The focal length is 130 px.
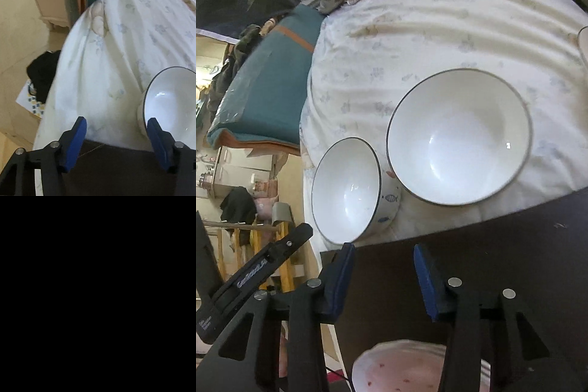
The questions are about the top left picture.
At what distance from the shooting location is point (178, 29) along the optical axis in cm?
19.4

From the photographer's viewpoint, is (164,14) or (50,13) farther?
(50,13)

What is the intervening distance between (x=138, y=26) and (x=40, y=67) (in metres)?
0.33

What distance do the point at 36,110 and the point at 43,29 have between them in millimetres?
597

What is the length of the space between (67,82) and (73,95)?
0.02 m

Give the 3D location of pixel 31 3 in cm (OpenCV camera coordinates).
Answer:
(-65.2, -82.7, 80.3)

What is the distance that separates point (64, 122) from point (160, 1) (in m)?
0.31

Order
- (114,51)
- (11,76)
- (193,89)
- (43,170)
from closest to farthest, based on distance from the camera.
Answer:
(43,170)
(193,89)
(114,51)
(11,76)

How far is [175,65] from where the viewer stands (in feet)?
0.60

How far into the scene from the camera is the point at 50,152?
7.4 cm

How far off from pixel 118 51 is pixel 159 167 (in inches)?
7.14

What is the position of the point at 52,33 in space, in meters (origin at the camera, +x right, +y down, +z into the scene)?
(-0.311, -0.407, 0.717)

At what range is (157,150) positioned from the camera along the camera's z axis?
0.271 feet

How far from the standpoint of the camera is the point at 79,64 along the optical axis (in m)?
0.17

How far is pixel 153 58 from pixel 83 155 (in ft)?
0.58

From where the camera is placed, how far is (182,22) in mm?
199

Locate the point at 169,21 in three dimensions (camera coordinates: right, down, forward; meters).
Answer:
(0.143, -0.155, 0.195)

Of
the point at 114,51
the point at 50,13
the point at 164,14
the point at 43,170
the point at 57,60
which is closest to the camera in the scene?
the point at 43,170

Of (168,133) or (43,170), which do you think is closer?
(43,170)

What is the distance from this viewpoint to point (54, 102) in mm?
163

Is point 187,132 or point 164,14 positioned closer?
point 187,132

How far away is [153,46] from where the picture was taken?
18.5 centimetres

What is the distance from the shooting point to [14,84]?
25.32 inches
